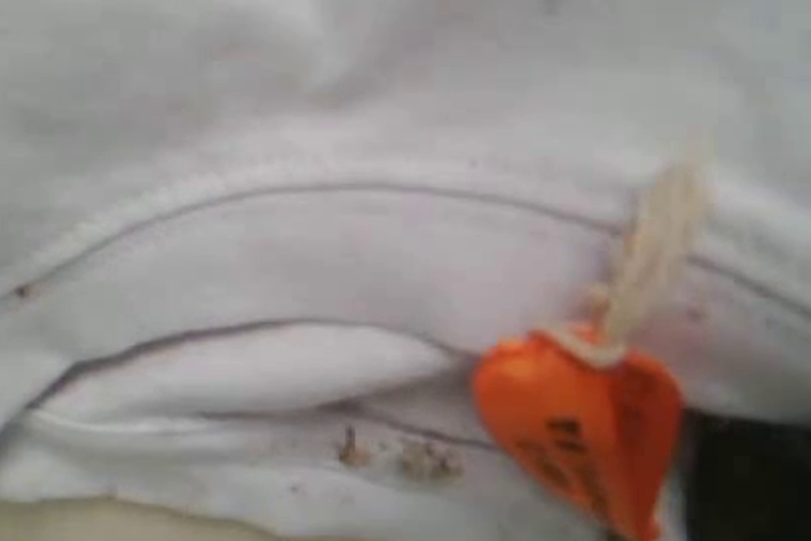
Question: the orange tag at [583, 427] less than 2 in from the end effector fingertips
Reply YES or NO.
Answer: YES

